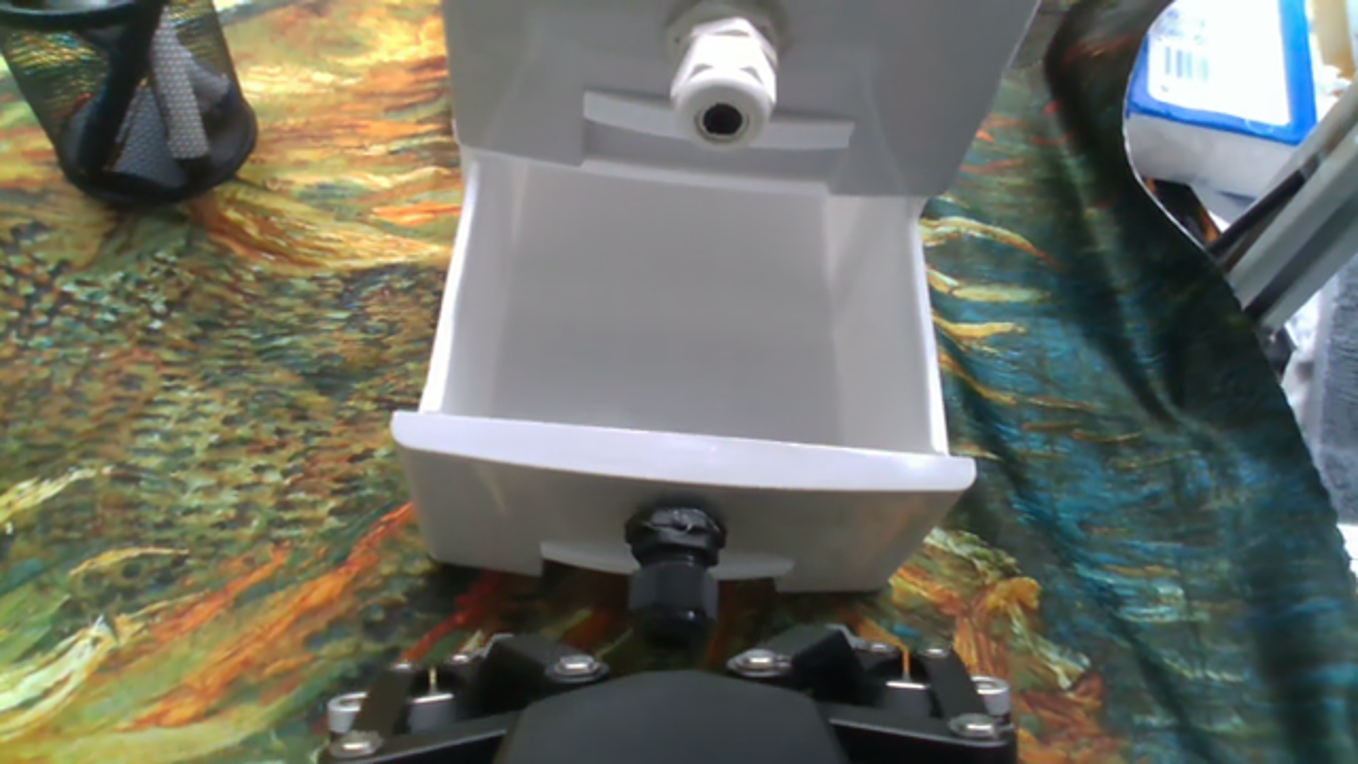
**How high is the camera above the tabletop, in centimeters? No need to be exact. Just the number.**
32

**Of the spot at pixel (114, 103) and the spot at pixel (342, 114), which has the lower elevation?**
spot at pixel (342, 114)

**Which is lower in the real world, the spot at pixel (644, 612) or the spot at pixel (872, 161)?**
spot at pixel (644, 612)

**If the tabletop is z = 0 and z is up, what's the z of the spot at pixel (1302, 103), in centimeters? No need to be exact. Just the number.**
5

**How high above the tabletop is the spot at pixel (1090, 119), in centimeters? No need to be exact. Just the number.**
3

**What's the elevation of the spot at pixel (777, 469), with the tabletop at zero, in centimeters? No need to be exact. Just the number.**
9

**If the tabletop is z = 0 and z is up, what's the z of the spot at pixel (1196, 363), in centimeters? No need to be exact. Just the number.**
2

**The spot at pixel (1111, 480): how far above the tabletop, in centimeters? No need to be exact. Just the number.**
0

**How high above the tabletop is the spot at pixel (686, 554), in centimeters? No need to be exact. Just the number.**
7

